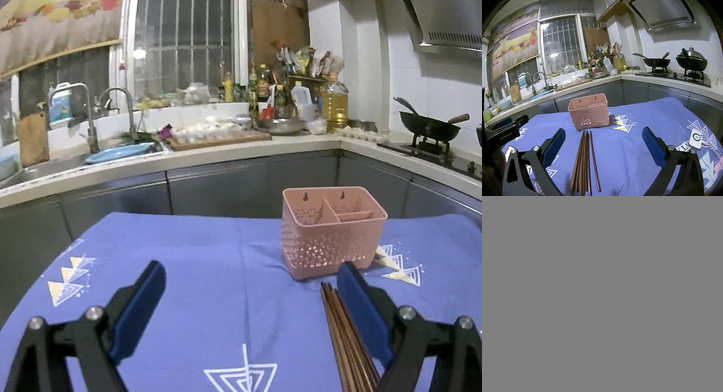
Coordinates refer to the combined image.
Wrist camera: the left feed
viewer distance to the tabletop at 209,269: 37.7 cm
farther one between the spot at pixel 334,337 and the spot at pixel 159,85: the spot at pixel 159,85
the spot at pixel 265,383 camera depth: 19.4 cm
